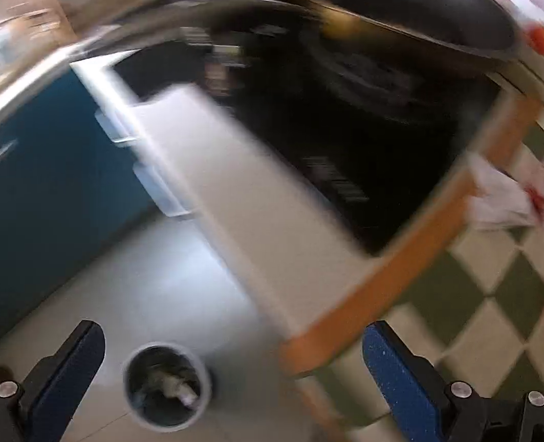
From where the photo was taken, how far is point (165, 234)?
118.4 cm

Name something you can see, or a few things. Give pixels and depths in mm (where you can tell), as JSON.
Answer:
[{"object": "green-checked tablecloth", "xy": [500, 293]}, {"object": "small round bin", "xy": [169, 388], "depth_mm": 765}, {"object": "large dark pan", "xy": [408, 1]}, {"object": "blue cabinet", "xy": [14, 211], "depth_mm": 706}]

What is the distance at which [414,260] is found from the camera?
0.276 meters

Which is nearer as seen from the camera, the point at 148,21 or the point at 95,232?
the point at 148,21

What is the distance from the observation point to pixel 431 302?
25.6 cm

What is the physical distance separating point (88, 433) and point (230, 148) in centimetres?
118.0

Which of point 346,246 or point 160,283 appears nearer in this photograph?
point 346,246

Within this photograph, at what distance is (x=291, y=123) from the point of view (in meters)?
0.363

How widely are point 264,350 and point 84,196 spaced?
785 mm

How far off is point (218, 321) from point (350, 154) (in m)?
0.844

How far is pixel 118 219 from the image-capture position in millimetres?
1083

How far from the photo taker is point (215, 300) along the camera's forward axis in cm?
105.7

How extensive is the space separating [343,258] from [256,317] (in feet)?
2.627

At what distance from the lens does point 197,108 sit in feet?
1.279

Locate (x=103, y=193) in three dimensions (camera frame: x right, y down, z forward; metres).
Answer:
(-0.561, -0.097, 0.941)

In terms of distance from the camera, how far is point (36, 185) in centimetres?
71.8

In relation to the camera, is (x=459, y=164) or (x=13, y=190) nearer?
(x=459, y=164)

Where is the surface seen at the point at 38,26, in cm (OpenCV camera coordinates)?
(-54.6, -49.1, 49.2)
